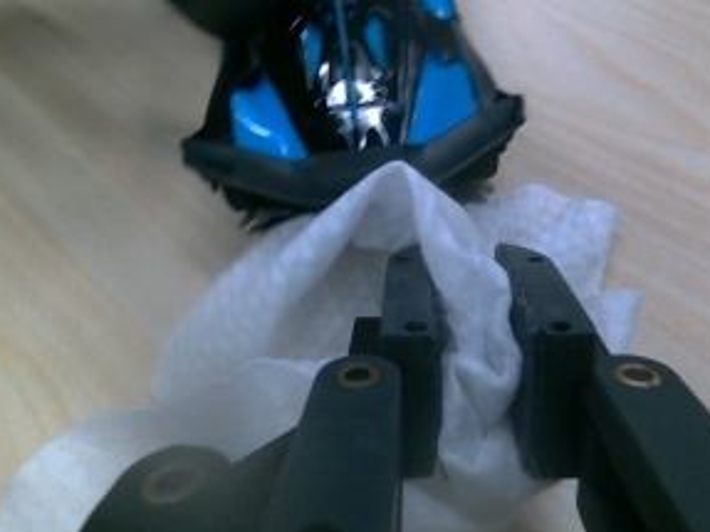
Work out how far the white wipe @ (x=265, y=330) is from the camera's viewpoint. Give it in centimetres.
Looks like 10.3 cm.

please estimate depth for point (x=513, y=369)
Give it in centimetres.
Around 7.5 cm.

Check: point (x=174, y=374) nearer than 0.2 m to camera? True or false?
True

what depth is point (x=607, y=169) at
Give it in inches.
I'd say 5.3 in.

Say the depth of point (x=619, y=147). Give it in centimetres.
Maybe 13.7 cm.

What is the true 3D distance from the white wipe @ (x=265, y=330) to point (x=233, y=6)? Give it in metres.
Roughly 0.069 m.

